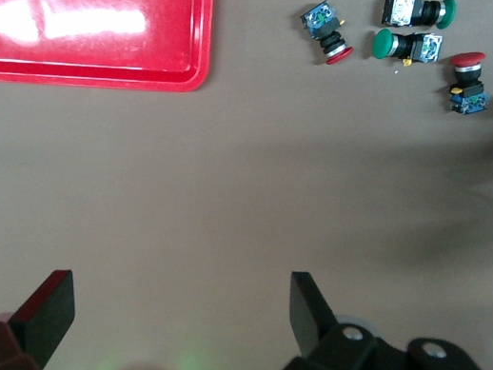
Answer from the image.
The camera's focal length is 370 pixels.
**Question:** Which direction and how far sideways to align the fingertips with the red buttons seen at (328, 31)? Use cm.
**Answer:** 16.8 cm right

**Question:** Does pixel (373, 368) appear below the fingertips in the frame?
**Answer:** yes

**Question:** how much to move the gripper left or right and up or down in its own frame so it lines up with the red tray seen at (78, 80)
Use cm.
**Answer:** 16.0 cm left, 13.2 cm up

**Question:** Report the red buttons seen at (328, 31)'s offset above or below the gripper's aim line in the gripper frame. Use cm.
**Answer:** 19.2 cm up

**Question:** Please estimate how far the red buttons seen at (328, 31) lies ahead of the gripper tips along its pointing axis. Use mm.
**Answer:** 326 mm

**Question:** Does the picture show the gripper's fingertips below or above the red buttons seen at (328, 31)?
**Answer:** below

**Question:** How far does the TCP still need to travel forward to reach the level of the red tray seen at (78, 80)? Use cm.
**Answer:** 33.9 cm

